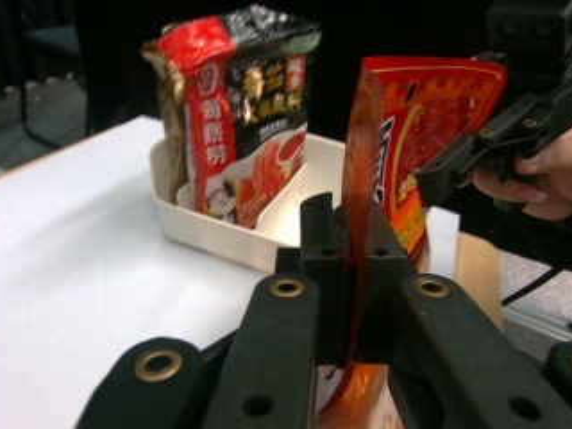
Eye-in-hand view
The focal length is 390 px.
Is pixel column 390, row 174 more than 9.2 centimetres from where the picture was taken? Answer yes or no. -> Yes
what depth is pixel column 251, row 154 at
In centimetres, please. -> About 36.0 centimetres
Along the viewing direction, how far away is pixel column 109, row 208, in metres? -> About 0.428 metres
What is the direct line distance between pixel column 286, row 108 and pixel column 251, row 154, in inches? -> About 2.2 inches
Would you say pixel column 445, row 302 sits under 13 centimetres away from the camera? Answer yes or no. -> Yes
